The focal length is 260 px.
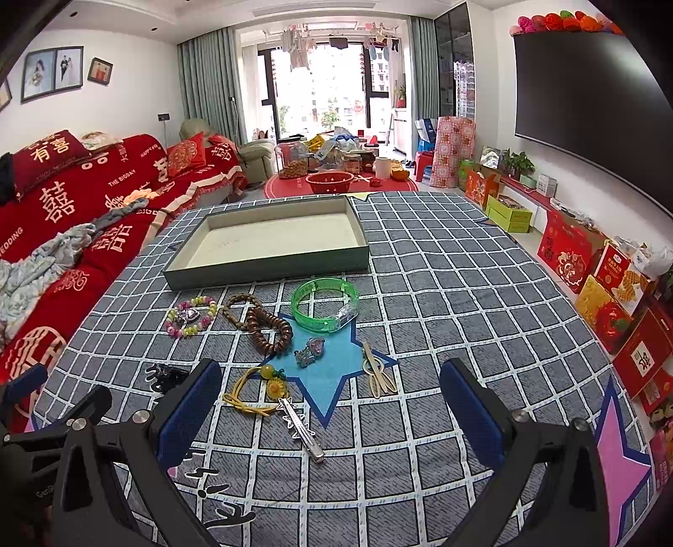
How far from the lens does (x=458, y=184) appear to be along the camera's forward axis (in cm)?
233.3

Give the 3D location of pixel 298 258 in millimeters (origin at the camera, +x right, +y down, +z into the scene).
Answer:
(-38, -36, 319)

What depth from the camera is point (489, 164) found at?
6.710 feet

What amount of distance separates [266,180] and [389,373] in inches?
106.64

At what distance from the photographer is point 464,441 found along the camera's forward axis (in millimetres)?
153

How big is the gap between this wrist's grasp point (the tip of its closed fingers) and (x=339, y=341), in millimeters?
122

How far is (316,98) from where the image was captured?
3.764 meters

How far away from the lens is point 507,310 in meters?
0.258

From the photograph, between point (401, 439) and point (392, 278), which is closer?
point (401, 439)

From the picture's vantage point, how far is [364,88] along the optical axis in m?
3.650

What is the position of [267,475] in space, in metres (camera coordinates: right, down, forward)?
(-0.045, 0.136, 0.148)

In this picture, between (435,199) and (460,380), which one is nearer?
(460,380)

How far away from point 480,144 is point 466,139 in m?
0.235

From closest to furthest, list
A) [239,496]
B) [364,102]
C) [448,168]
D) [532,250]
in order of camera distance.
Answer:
[239,496], [532,250], [448,168], [364,102]

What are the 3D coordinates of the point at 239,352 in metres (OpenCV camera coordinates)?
(-0.091, 0.066, 0.245)

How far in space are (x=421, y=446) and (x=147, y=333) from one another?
32.3 centimetres

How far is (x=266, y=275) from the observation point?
0.331 metres

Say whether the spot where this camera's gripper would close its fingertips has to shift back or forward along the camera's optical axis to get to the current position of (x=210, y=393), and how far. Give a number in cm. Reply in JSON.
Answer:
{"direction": "back", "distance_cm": 4.2}

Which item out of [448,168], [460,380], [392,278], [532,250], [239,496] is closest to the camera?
[460,380]

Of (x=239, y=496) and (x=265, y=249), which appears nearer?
(x=239, y=496)

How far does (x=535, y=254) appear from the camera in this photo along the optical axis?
1.319 meters

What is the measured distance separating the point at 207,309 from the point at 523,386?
14.24 inches

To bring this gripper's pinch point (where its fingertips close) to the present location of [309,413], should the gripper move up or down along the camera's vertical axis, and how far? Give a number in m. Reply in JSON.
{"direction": "down", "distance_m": 0.065}

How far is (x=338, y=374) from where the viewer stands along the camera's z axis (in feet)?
0.722

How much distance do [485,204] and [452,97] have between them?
157.6 cm

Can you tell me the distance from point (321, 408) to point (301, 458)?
46 millimetres

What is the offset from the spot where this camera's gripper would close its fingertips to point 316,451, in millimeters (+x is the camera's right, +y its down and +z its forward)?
(-10, 79, 26)
